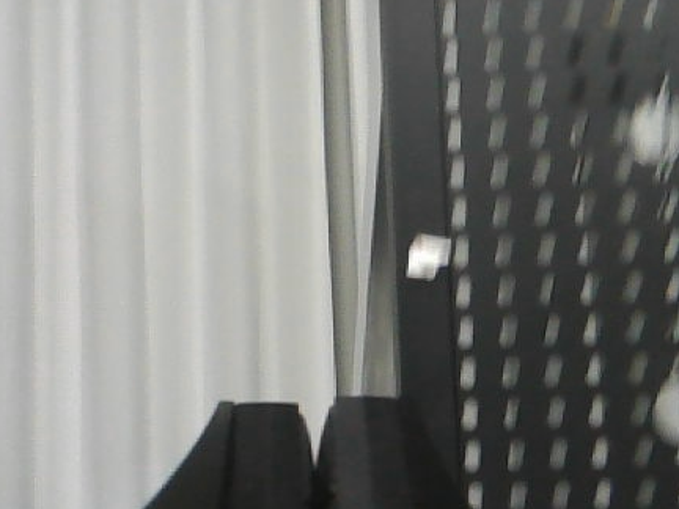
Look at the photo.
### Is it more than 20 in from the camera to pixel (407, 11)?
No.

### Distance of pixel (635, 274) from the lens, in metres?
Roughly 0.304 m.

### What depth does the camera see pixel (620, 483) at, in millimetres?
It's roughly 299 mm from the lens.

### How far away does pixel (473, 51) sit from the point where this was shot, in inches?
I'd say 12.1 in.

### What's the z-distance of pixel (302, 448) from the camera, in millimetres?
Roughly 99 mm.

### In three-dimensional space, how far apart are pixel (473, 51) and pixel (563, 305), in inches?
Straight line: 4.2 in.

